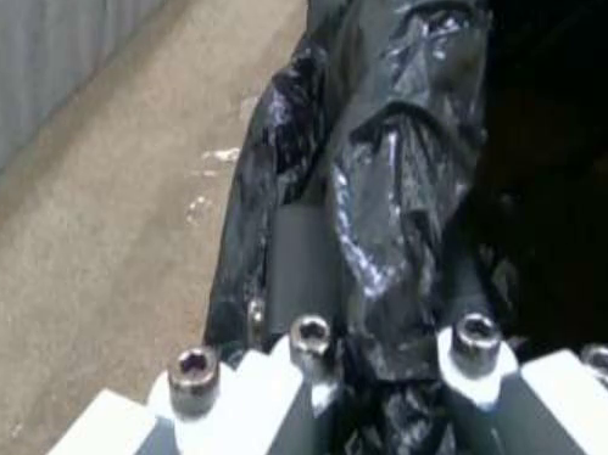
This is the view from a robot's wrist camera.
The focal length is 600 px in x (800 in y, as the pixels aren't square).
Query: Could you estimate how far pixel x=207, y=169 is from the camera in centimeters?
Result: 69.0
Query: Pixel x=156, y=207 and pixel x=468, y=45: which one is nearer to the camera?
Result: pixel x=468, y=45
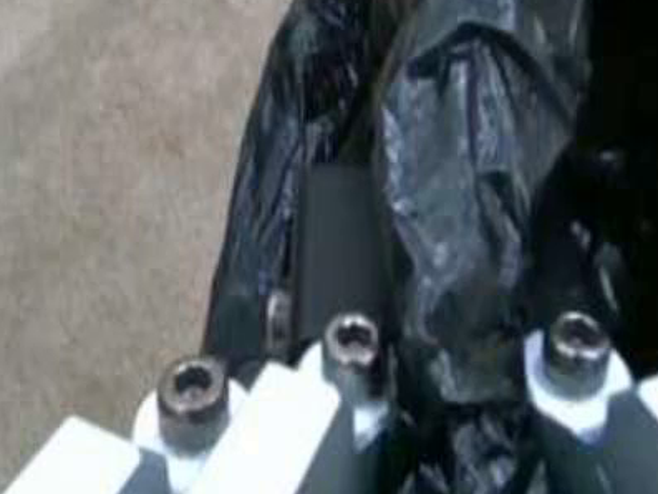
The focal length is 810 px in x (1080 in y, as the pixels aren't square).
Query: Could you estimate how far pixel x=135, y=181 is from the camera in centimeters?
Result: 53.4
